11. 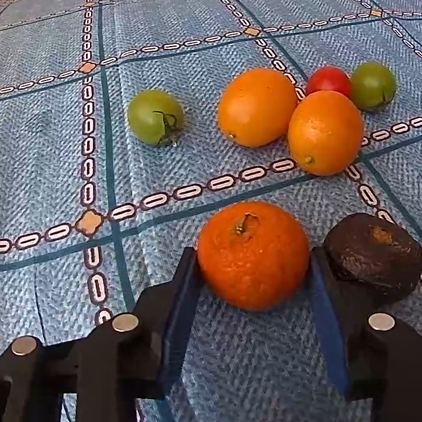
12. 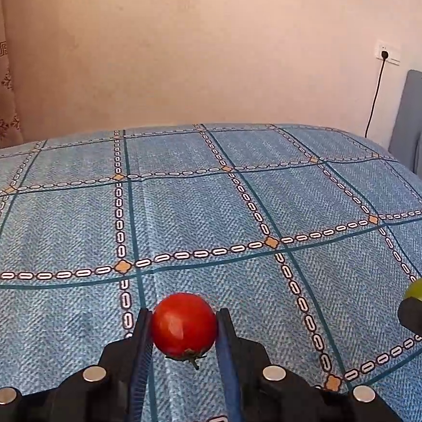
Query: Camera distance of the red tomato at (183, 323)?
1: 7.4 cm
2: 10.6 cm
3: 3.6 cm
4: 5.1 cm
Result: 2
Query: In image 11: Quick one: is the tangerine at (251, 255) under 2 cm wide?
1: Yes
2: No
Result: 2
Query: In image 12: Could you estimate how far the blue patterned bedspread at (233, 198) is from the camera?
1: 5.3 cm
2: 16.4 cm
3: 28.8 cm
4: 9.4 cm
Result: 3
